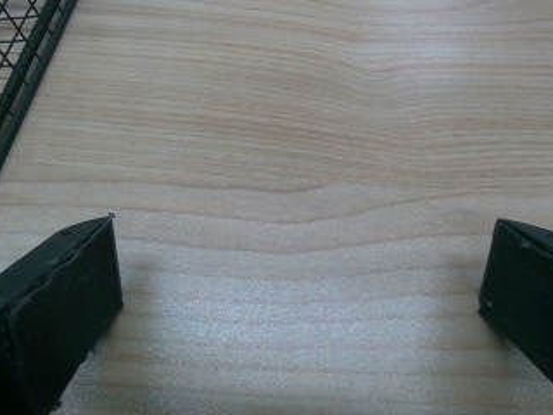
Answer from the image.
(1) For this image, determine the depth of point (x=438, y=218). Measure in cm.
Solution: 10.7 centimeters from the camera.
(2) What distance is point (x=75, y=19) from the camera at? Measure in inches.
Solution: Around 5.6 inches.
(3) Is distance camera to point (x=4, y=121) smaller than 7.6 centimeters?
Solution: nope
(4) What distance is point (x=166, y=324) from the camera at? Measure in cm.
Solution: 9.3 centimeters or so.
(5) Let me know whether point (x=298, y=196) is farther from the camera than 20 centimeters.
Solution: nope
